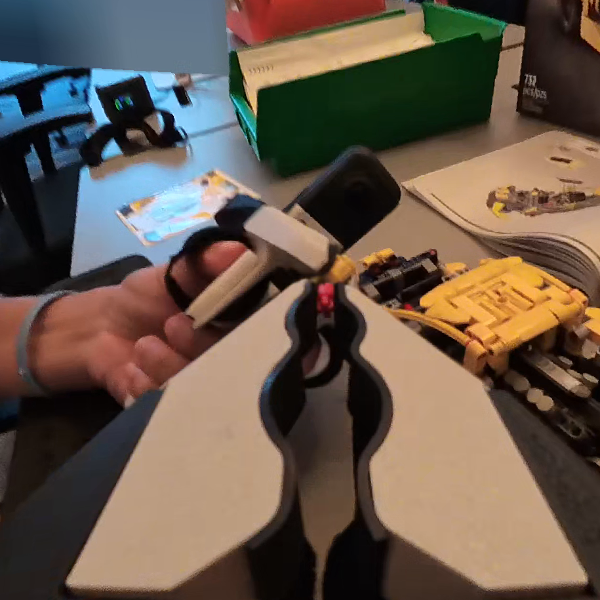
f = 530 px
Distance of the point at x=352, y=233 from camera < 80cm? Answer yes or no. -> Yes
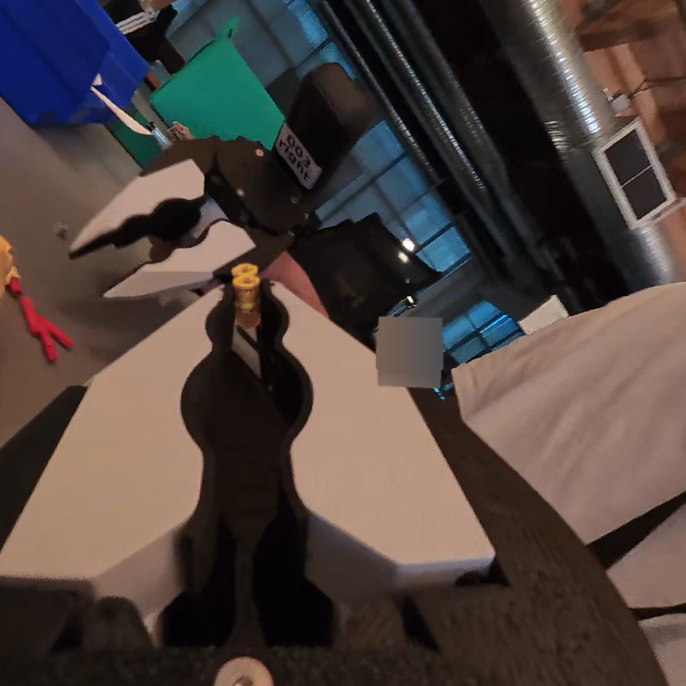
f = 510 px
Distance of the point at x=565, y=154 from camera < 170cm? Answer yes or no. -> No
